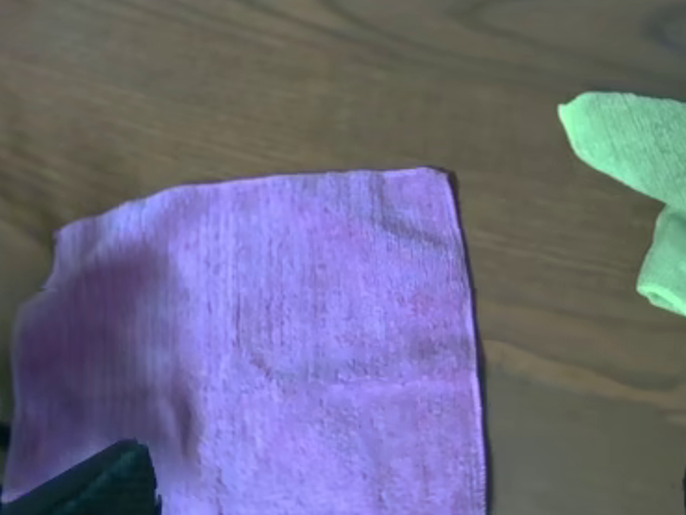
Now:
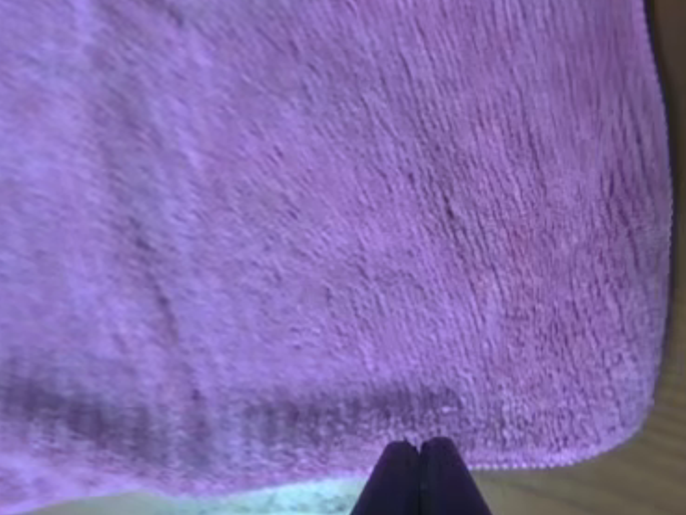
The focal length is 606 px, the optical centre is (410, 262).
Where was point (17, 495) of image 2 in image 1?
out of view
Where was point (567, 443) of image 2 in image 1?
out of view
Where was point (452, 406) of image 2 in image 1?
out of view
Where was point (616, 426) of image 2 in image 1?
out of view
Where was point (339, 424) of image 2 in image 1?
out of view
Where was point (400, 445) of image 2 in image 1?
on the gripper
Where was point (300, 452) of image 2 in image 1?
out of view
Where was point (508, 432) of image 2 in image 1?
out of view
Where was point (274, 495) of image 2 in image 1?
out of view
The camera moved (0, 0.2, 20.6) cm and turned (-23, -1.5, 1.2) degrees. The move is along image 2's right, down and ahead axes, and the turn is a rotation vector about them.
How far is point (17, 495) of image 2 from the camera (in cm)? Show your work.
In image 1: out of view, so can't triangulate
Depth by eye ≈ 21.9 cm
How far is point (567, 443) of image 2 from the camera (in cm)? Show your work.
In image 1: out of view, so can't triangulate
Depth by eye ≈ 19.2 cm
